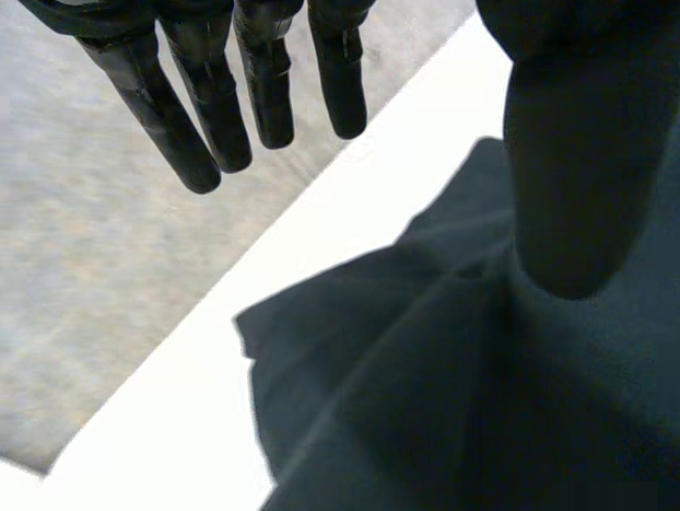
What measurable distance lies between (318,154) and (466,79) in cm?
24.2

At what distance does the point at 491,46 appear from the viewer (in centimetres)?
58.8

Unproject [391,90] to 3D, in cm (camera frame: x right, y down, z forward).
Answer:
(8.8, -27.8, 72.1)

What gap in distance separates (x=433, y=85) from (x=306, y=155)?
0.21 metres

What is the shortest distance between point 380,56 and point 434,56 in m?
0.10

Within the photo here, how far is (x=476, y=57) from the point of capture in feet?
1.95

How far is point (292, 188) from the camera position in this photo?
667 millimetres

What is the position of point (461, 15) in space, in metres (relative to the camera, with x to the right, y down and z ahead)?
(0.213, -0.419, 0.745)

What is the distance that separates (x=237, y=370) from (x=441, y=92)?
0.45 metres

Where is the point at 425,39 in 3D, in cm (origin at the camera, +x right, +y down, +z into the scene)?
(14.6, -36.7, 72.8)

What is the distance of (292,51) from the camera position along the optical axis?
620 mm

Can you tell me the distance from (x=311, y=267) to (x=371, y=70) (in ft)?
1.24

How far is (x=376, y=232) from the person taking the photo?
18.35 inches

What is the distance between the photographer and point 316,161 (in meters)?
0.68

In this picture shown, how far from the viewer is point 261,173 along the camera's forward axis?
2.086 feet

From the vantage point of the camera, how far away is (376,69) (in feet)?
2.29

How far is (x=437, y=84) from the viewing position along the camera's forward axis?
615 millimetres
